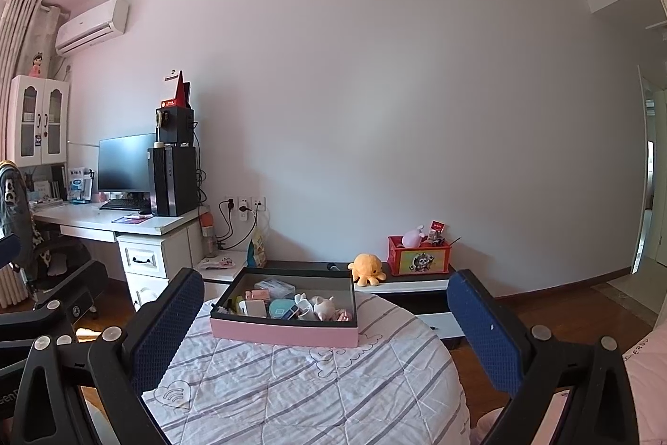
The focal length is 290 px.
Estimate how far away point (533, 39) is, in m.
1.502
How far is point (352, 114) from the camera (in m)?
1.637
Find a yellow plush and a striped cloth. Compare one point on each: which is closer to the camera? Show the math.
Yellow plush: pixel (367, 267), depth: about 142.2 cm
Striped cloth: pixel (380, 408), depth: about 32.4 cm
Compare the depths: 32.4 < 142.2
Closer: striped cloth
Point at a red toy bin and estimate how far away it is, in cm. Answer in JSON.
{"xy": [427, 258], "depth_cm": 149.1}
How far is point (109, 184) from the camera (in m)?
1.583
